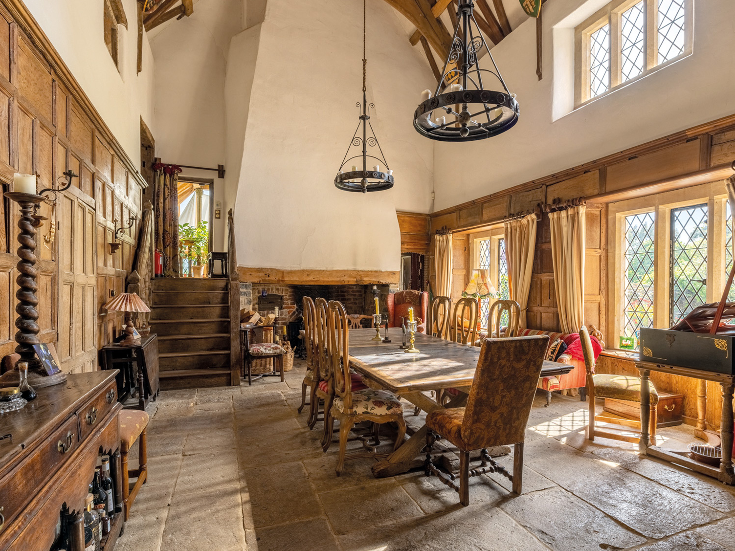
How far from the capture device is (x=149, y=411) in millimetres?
3989

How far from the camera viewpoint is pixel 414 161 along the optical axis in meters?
7.64

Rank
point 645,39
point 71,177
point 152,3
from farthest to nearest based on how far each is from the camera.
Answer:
1. point 152,3
2. point 645,39
3. point 71,177

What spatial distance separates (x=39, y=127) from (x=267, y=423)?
2.66 meters

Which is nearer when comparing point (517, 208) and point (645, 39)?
point (645, 39)

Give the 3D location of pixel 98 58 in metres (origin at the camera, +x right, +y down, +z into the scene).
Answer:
(-2.23, -1.80, 3.56)

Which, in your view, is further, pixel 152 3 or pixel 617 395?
pixel 152 3

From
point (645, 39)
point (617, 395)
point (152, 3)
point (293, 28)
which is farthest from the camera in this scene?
point (293, 28)

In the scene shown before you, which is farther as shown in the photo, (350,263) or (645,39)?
(350,263)

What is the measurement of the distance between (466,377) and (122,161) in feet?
14.0

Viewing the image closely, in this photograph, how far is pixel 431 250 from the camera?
25.4ft

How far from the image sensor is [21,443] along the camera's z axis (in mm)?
1076

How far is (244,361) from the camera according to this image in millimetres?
5370

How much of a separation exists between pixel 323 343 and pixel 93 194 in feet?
7.51

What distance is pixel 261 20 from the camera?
6872mm

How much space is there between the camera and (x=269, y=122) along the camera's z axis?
6546 millimetres

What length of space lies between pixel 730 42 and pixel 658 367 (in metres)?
2.64

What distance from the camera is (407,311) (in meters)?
5.92

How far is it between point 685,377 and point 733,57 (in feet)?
8.77

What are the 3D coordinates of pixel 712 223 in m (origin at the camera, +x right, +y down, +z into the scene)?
(3.11, -0.47, 3.75)

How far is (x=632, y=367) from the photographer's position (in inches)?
167

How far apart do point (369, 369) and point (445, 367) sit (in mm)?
485

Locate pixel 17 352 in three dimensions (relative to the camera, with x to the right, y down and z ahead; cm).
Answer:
(-141, 31, 174)
